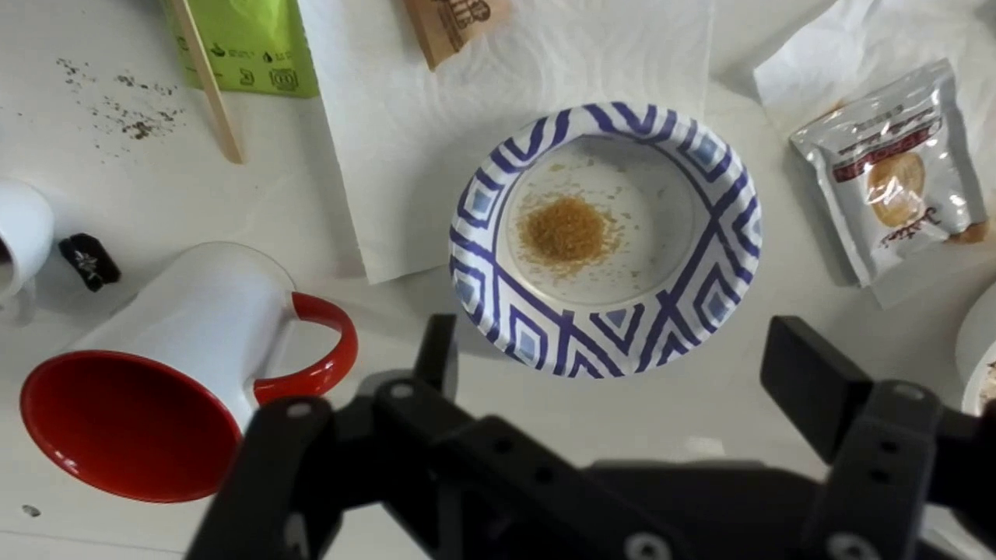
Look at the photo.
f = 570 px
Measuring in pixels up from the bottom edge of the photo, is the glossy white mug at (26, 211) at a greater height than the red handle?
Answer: yes
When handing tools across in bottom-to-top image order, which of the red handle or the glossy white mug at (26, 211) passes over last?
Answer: the glossy white mug
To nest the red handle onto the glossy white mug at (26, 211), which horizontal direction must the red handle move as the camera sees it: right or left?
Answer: left
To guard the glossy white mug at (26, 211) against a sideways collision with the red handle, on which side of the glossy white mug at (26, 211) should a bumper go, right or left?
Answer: right
